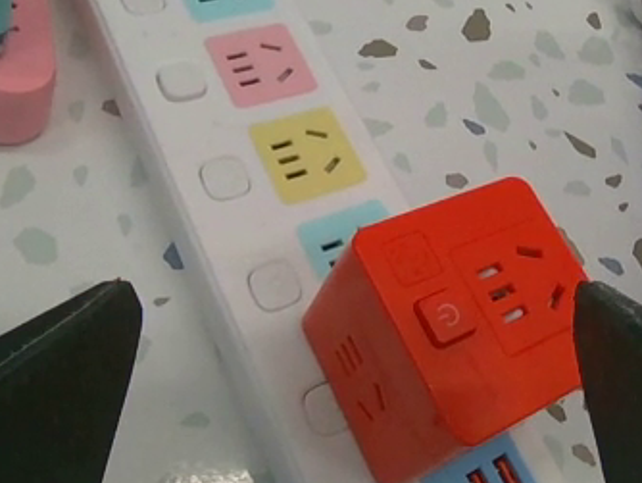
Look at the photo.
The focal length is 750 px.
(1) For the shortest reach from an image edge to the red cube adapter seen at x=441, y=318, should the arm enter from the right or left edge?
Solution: Right.
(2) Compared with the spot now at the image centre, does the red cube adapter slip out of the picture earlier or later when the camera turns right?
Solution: Later.
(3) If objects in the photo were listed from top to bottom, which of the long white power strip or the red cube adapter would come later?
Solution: The red cube adapter.
